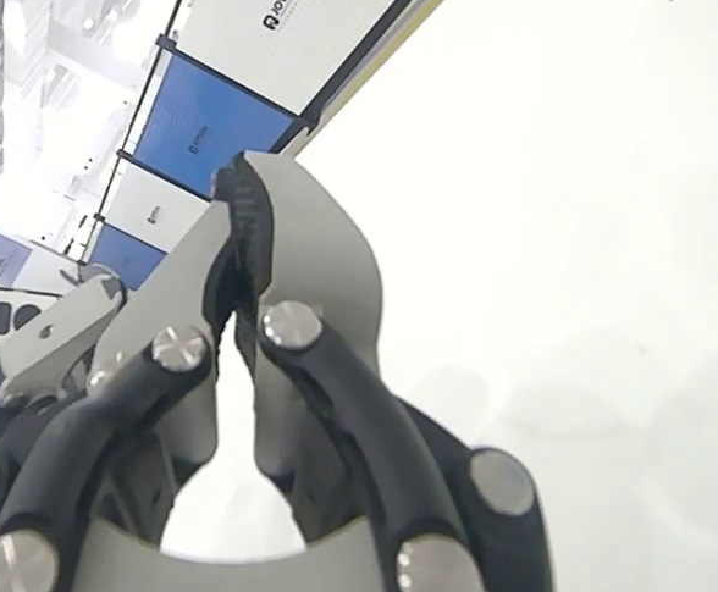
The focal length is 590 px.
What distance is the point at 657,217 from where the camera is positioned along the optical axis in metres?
0.216

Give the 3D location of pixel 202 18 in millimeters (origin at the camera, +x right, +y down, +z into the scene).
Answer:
(-812, -1488, 2653)

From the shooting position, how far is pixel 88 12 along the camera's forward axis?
6363mm

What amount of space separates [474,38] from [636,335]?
10.89 inches

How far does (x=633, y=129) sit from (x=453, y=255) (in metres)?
0.103

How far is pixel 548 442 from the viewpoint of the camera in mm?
217

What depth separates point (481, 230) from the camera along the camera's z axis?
0.300 metres

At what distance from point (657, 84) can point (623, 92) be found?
1.6cm

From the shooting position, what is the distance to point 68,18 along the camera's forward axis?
20.518 ft

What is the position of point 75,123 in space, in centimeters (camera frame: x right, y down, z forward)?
(-378.8, -233.1, 661.3)

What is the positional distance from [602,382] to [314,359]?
0.143 metres

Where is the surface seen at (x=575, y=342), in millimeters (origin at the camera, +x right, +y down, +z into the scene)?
(75, 13, 225)

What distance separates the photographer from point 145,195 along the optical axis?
406.1 cm

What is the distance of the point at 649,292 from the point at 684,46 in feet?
0.346

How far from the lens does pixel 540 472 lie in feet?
0.705

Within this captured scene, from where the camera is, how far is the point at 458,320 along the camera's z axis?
11.29 inches

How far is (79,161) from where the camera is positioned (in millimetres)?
6667

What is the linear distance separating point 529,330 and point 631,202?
6.1 cm
